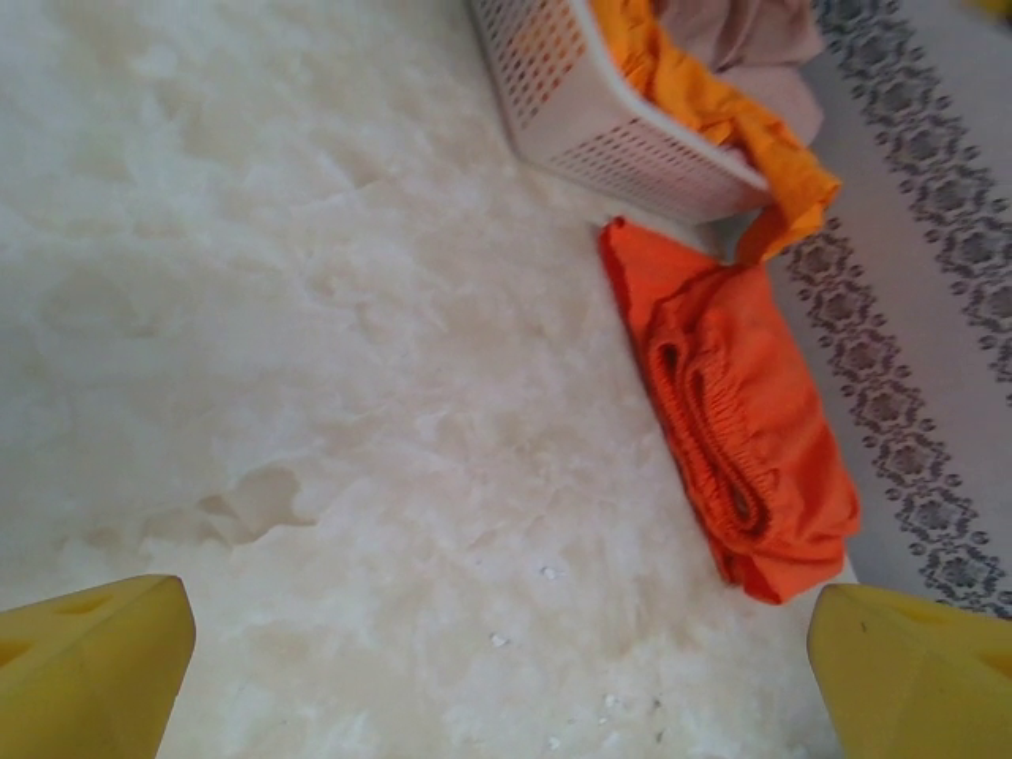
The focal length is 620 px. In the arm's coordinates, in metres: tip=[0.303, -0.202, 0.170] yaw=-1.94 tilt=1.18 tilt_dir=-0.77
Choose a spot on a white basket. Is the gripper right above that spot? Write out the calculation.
White basket: pixel (581, 125)
Going straight down, the gripper lands at: (152, 690)
Gap right in the picture ≈ 0.147 m
Gap up in the picture ≈ 0.346 m
Picture right, in the arm's axes = (cos(yaw), sin(yaw)) = (cos(-1.94), sin(-1.94)) = (-0.361, -0.933)
Picture up, in the arm's axes = (-sin(yaw), cos(yaw)) = (0.933, -0.361)
Move = gap right × picture right + gap up × picture up = 0.147 × (-0.361, -0.933) + 0.346 × (0.933, -0.361) = (0.270, -0.262) m
Target = tip + move = (0.303, -0.202) + (0.270, -0.262) = (0.573, -0.464) m
Length of the move = √(0.270² + (-0.262)²) = 0.376 m
Lined up (within 0.02 m)? 0.376 ≥ 0.02, so no
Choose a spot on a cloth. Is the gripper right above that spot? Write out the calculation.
Cloth: pixel (732, 391)
Going straight down, the gripper lands at: (152, 690)
Gap right in the picture ≈ 0.330 m
Gap up in the picture ≈ 0.225 m
Picture right, in the arm's axes = (cos(yaw), sin(yaw)) = (cos(-1.94), sin(-1.94)) = (-0.361, -0.933)
Picture up, in the arm's axes = (-sin(yaw), cos(yaw)) = (0.933, -0.361)
Move = gap right × picture right + gap up × picture up = 0.330 × (-0.361, -0.933) + 0.225 × (0.933, -0.361) = (0.091, -0.389) m
Target = tip + move = (0.303, -0.202) + (0.091, -0.389) = (0.394, -0.591) m
Length of the move = √(0.091² + (-0.389)²) = 0.400 m
Lined up (within 0.02 m)? 0.400 ≥ 0.02, so no
